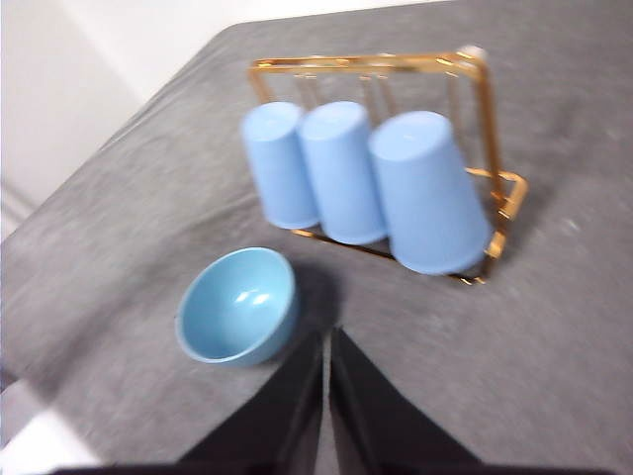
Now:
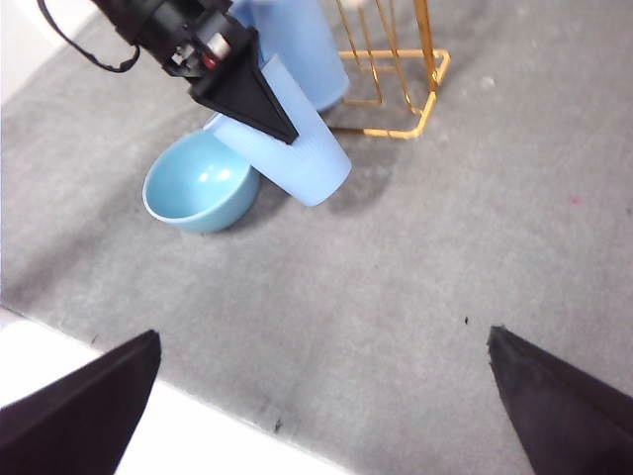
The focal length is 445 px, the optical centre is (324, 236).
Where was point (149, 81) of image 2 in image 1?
[211, 165]
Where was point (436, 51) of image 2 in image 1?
[507, 175]
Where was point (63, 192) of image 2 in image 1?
[113, 280]
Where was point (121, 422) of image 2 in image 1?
on the gripper
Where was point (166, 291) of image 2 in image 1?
[192, 428]
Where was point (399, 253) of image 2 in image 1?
hidden
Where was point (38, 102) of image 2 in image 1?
[105, 171]
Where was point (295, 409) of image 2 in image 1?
out of view
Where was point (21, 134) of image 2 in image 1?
[85, 204]
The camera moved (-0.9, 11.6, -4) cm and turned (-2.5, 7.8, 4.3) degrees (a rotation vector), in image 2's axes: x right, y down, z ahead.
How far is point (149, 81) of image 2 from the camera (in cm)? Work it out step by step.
Match in image 1: (211, 165)
Lens distortion: small
Without the rotation = (211, 165) rotated by (2.5, -7.8, -4.3) degrees = (136, 153)
Shift in y = 153 - 81 = 72 px
Pixels from centre = 153 - 236 = -83 px
Depth = (focal length * move down - pixels from centre * move ahead) / shift = (445 * 11.6 - (-83) * (-4)) / 72 = (5162 - 332) / 72 = 4830 / 72 = 67.1 cm
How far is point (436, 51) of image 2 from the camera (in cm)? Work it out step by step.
Match in image 1: (507, 175)
Lens distortion: small
Without the rotation = (507, 175) rotated by (2.5, -7.8, -4.3) degrees = (435, 147)
Shift in y = 147 - 51 = 96 px
Pixels from centre = 147 - 236 = -89 px
Depth = (focal length * move down - pixels from centre * move ahead) / shift = (445 * 11.6 - (-89) * (-4)) / 96 = (5162 - 356) / 96 = 4806 / 96 = 50.1 cm
